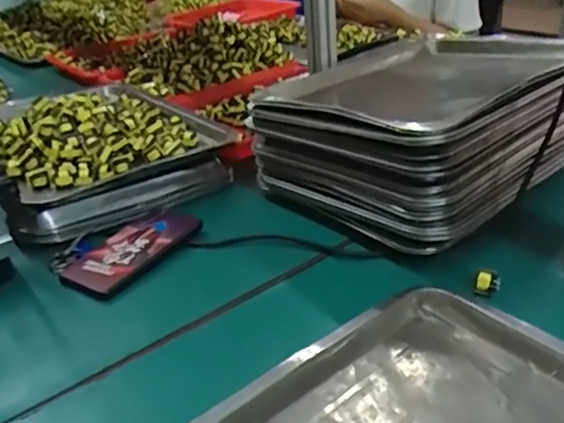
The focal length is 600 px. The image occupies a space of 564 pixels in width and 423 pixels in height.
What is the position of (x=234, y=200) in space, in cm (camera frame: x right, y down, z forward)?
(-6.5, -1.5, 82.6)

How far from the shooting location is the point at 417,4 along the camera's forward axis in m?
1.563

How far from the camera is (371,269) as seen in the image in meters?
0.638

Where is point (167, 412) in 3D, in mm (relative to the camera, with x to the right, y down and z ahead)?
(-95, 167, 498)

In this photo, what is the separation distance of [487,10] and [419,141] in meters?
2.085

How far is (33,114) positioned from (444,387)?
679 millimetres

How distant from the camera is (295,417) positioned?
0.448 metres

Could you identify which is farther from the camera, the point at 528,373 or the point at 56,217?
the point at 56,217

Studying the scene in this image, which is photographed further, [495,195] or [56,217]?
[56,217]

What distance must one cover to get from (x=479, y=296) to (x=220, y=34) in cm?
85.4

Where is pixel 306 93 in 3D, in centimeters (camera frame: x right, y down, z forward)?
(3.3, -16.0, 80.8)

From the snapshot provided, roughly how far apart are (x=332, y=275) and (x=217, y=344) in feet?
0.473

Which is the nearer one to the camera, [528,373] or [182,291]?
[528,373]

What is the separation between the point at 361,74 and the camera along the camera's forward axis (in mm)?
873

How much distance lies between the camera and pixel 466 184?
0.587 m

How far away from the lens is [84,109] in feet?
2.757

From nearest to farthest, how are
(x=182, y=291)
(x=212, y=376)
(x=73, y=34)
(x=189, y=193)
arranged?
(x=212, y=376), (x=182, y=291), (x=189, y=193), (x=73, y=34)

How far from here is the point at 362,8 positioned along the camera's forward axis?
1485 millimetres

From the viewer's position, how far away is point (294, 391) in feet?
1.518

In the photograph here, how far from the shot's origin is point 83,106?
2.775 feet

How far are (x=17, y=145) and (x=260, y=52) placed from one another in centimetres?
59.7

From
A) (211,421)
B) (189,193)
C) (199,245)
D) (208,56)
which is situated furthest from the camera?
(208,56)

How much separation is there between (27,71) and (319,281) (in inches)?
48.44
